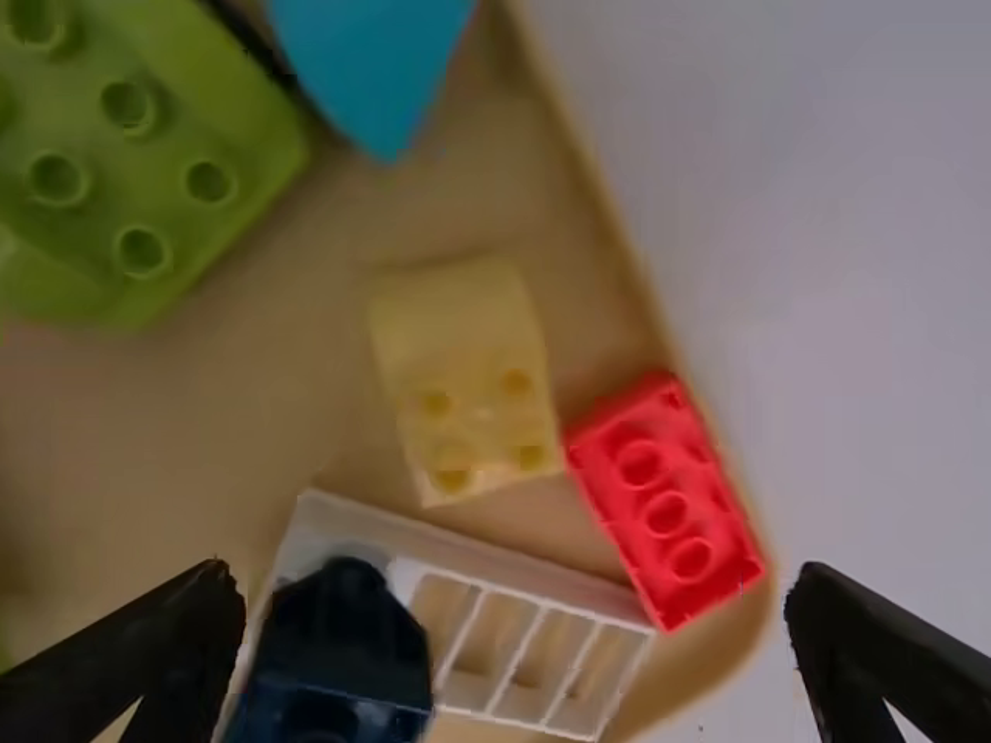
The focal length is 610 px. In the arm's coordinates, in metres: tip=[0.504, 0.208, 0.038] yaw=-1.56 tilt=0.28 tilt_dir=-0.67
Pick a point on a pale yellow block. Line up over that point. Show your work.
Pale yellow block: at (466, 381)
Spot straight below the gripper: (478, 489)
Offset right in the picture ≈ -0.002 m
Offset up in the picture ≈ 0.024 m
Picture right, in the arm's axes = (cos(yaw), sin(yaw)) = (cos(-1.56), sin(-1.56)) = (0.011, -1.000)
Picture up, in the arm's axes = (-sin(yaw), cos(yaw)) = (1.000, 0.011)
Move = offset right × picture right + offset up × picture up = -0.002 × (0.011, -1.000) + 0.024 × (1.000, 0.011) = (0.024, 0.002) m
Goal = tip + move = (0.504, 0.208) + (0.024, 0.002) = (0.528, 0.210) m
Length of the move = √(0.024² + 0.002²) = 0.024 m
Lined up to begin with (within 0.02 m)? 0.024 ≥ 0.02, so no
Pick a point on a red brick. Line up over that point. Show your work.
Red brick: at (666, 500)
Spot straight below the gripper: (478, 489)
Offset right in the picture ≈ 0.051 m
Offset up in the picture ≈ -0.014 m
Picture right, in the arm's axes = (cos(yaw), sin(yaw)) = (cos(-1.56), sin(-1.56)) = (0.011, -1.000)
Picture up, in the arm's axes = (-sin(yaw), cos(yaw)) = (1.000, 0.011)
Move = offset right × picture right + offset up × picture up = 0.051 × (0.011, -1.000) + (-0.014) × (1.000, 0.011) = (-0.013, -0.051) m
Goal = tip + move = (0.504, 0.208) + (-0.013, -0.051) = (0.491, 0.157) m
Length of the move = √((-0.013)² + (-0.051)²) = 0.053 m
Lined up to begin with (within 0.02 m)? 0.053 ≥ 0.02, so no
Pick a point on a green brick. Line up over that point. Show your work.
Green brick: at (132, 172)
Spot straight below the gripper: (478, 489)
Offset right in the picture ≈ -0.059 m
Offset up in the picture ≈ 0.067 m
Picture right, in the arm's axes = (cos(yaw), sin(yaw)) = (cos(-1.56), sin(-1.56)) = (0.011, -1.000)
Picture up, in the arm's axes = (-sin(yaw), cos(yaw)) = (1.000, 0.011)
Move = offset right × picture right + offset up × picture up = -0.059 × (0.011, -1.000) + 0.067 × (1.000, 0.011) = (0.066, 0.060) m
Goal = tip + move = (0.504, 0.208) + (0.066, 0.060) = (0.570, 0.268) m
Length of the move = √(0.066² + 0.060²) = 0.089 m
Lined up to begin with (within 0.02 m)? 0.089 ≥ 0.02, so no
